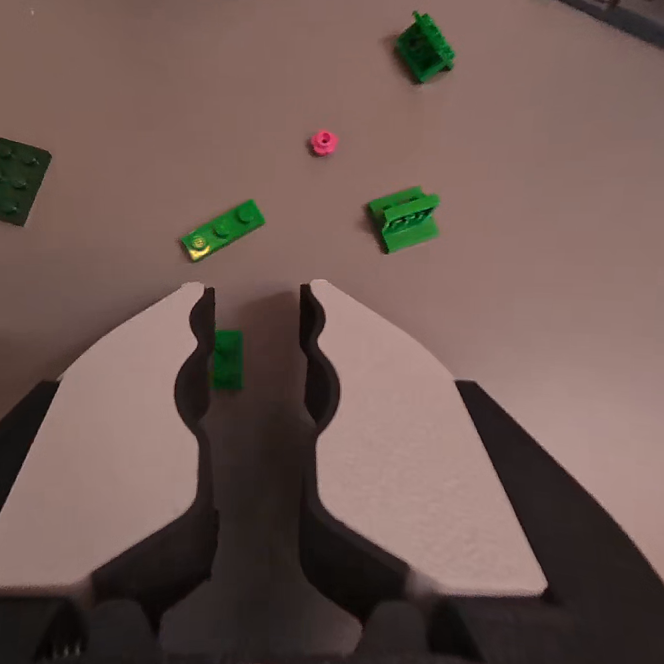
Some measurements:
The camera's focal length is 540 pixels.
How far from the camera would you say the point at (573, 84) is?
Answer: 17.8 centimeters
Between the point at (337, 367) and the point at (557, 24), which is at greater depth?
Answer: The point at (557, 24)
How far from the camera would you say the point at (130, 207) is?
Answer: 15.4 centimeters
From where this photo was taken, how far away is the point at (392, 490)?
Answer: 7.7 centimeters
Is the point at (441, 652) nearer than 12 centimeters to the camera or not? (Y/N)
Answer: Y
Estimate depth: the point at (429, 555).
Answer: 6.9 centimeters
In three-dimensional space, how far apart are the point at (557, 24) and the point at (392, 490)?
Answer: 17.0 centimeters
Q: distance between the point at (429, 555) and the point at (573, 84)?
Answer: 16.2 centimeters
